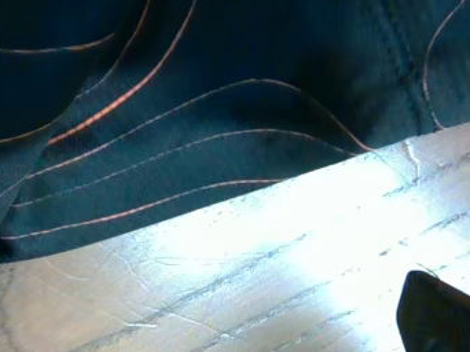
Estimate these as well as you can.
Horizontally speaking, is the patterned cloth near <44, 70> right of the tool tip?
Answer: no
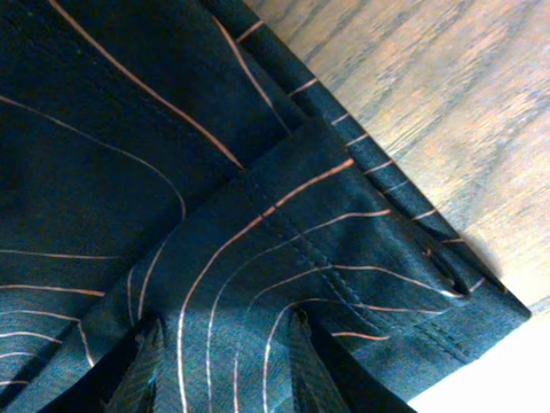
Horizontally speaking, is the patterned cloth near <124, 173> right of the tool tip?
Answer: no
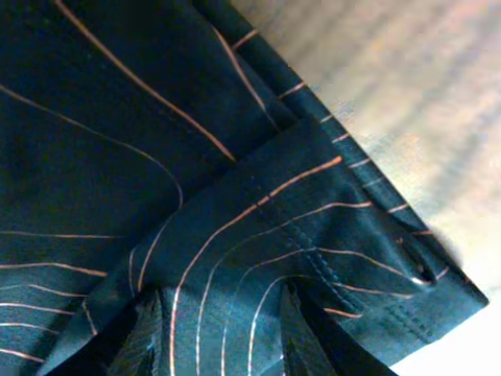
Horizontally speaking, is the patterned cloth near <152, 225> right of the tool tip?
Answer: no
